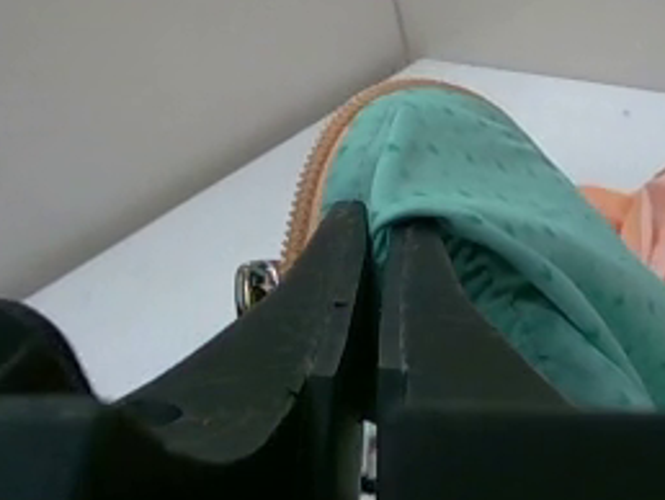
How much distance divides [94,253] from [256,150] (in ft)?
0.61

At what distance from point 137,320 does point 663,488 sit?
0.73 meters

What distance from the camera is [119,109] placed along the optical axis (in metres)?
0.87

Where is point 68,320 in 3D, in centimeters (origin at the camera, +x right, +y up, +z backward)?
(-19.8, -5.1, -80.1)

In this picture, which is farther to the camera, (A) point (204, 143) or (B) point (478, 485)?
(A) point (204, 143)

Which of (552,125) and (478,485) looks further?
(552,125)

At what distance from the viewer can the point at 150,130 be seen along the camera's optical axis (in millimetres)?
898

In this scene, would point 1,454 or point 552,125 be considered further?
point 552,125

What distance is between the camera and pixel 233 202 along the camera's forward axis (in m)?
0.90

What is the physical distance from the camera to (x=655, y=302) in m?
0.16

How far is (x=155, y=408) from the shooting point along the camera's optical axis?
0.254 feet

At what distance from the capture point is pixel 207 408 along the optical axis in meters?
0.08

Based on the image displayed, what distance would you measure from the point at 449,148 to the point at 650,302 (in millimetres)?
41

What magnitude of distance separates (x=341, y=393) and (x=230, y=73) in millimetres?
881

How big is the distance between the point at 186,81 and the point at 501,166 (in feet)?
2.57

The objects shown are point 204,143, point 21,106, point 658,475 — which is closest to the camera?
point 658,475

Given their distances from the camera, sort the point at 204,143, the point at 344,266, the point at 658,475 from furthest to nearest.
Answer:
the point at 204,143 > the point at 344,266 > the point at 658,475

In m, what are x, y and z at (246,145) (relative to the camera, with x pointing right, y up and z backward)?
(-0.082, 0.101, -0.975)

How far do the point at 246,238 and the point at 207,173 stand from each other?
0.14 metres

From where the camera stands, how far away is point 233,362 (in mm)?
89

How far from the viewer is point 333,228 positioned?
0.426ft

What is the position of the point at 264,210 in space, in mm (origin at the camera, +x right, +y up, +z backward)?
(-57, 36, -871)

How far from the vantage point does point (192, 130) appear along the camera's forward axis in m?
0.93
